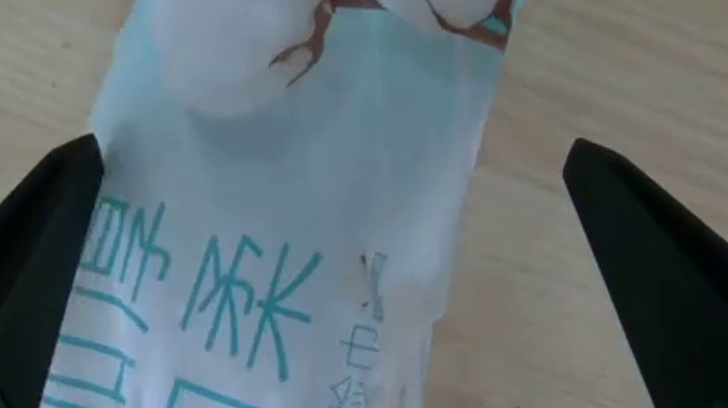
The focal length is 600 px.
Q: So how far away from us is the spot at pixel <245, 126> in this picture? Reply in plain English.
A: I'd estimate 12.1 cm.
Q: Quick one: depth of the spot at pixel <289, 158>? Reply in plain English.
A: It's about 12.1 cm away.
Q: Depth to the spot at pixel <521, 185>, please. Reply in plain English.
A: It's 23.0 cm away.
Q: Of the two, the spot at pixel <240, 29> and the spot at pixel <17, 249>, which is closest to the camera? Reply in plain English.
A: It's the spot at pixel <17, 249>.
Q: If I'm looking through this camera, how far away is the spot at pixel <17, 349>? Reply in plain English.
A: It's roughly 7.9 cm from the lens.
